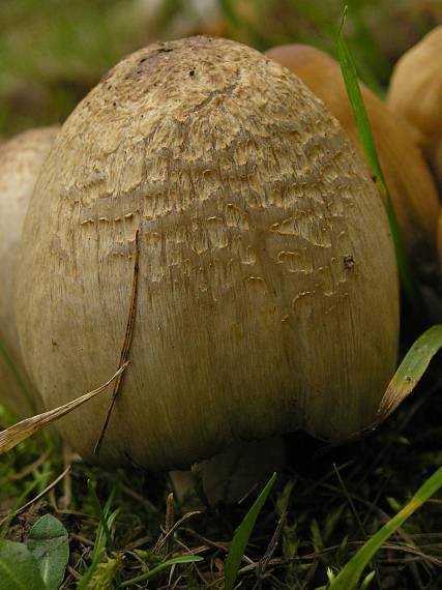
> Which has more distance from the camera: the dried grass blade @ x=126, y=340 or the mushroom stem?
The mushroom stem.
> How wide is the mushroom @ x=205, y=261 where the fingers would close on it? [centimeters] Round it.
6 cm.
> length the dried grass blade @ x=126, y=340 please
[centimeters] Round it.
3 cm.
